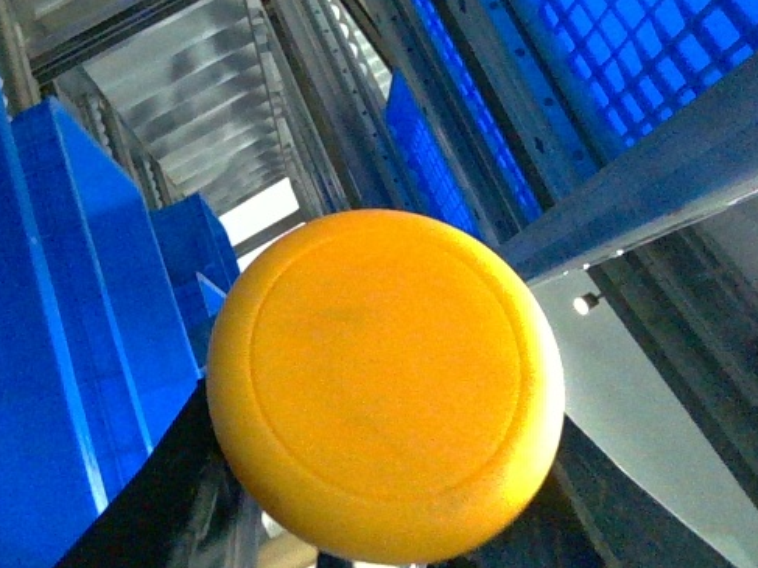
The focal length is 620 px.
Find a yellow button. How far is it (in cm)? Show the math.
Pixel: (386, 380)
Edge pixels: (259, 260), (514, 516)
Size in pixels = √((514 - 259)² + (516 - 260)²) = 361 px
Real size ≈ 3.7 cm
Depth = focal length × real size / size in pixels = 620 × 3.7 / 361 = 6.4 cm
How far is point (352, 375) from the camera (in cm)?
6.6
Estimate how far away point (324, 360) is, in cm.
6.6
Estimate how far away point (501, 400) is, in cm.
6.4
